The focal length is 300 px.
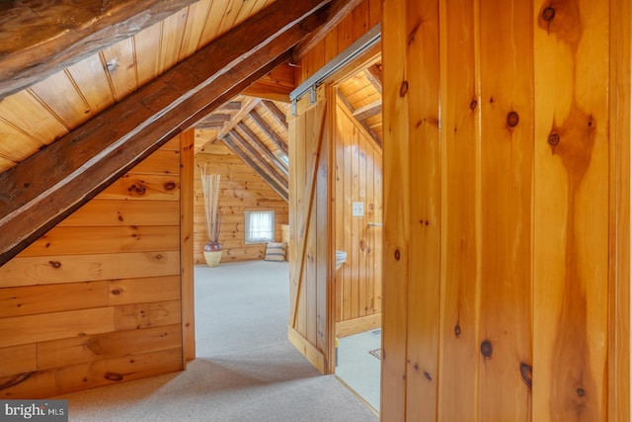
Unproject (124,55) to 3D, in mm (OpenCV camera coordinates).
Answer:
(-455, -369, 721)

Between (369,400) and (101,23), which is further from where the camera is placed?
(369,400)

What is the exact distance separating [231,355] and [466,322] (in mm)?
2060

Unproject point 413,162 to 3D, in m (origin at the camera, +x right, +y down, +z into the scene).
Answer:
(0.35, -0.18, 1.10)

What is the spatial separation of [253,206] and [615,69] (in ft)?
22.4

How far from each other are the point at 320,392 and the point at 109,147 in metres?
1.81

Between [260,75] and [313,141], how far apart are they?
61cm

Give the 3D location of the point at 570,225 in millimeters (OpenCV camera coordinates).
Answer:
(602, 35, 716)

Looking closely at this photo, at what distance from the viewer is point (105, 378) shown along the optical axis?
2.01 m

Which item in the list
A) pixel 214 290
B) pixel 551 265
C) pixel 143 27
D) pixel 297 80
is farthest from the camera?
pixel 214 290

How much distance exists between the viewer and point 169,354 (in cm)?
217

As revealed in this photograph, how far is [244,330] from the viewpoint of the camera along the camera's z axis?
9.63ft

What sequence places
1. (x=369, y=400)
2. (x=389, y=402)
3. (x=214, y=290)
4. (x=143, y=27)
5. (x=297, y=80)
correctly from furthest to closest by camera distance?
(x=214, y=290) > (x=297, y=80) > (x=369, y=400) > (x=389, y=402) > (x=143, y=27)

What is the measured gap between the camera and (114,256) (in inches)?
79.8

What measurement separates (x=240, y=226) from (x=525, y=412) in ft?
21.5

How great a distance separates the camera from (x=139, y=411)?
175cm

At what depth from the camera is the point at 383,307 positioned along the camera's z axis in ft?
4.14

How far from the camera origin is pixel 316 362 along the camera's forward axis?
2.24 m

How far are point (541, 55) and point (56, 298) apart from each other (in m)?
2.64

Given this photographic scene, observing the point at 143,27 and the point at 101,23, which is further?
the point at 143,27

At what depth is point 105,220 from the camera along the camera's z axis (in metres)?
2.00

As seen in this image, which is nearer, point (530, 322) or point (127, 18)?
point (127, 18)

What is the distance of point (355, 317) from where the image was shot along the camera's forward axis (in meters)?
2.96
